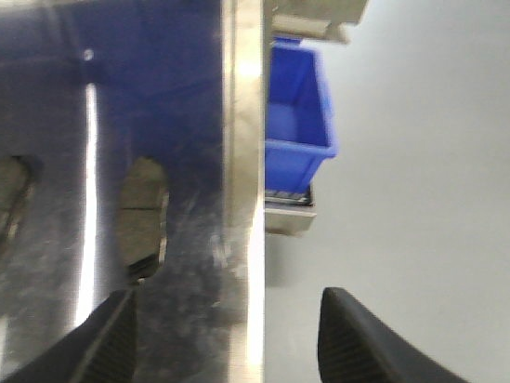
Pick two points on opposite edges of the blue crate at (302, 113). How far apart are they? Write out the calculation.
Actual size: about 36.2 cm
Edge pixels: (299, 193), (306, 48)
Size in pixels = sqrt((306 - 299)^2 + (193 - 48)^2) = 145 px
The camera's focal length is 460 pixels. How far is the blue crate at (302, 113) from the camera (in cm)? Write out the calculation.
Depth = focal length * actual size / size in pixels = 460 * 36.2 / 145 = 114.8 cm
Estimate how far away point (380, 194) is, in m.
1.373
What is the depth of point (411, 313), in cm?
116.7
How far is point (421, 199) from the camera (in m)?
1.365
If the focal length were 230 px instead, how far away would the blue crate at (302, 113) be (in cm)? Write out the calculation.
Depth = focal length * actual size / size in pixels = 230 * 36.2 / 145 = 57.4 cm
